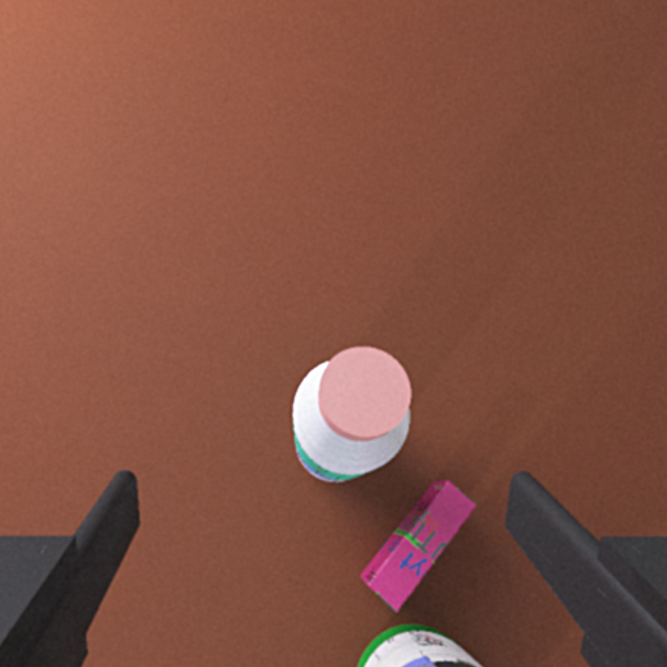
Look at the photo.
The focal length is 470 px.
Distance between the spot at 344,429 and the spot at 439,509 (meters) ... 0.124m
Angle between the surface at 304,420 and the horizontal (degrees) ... 69°
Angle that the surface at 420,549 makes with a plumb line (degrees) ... 90°
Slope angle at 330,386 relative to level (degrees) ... 0°
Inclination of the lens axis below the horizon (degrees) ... 70°
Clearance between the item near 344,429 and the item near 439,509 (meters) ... 0.034m
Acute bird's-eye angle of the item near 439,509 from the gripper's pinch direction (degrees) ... 48°
